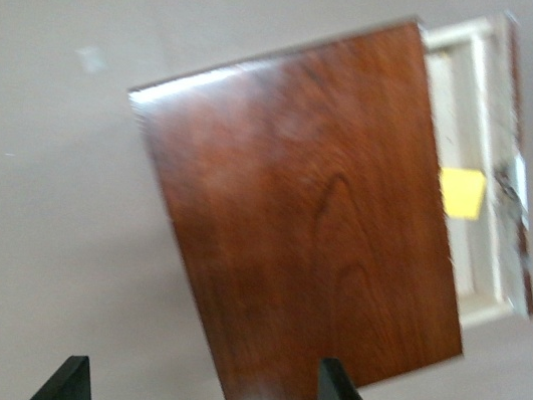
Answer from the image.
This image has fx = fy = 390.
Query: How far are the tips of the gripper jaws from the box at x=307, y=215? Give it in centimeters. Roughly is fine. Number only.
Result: 22
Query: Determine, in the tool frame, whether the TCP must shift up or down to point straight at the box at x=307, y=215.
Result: up
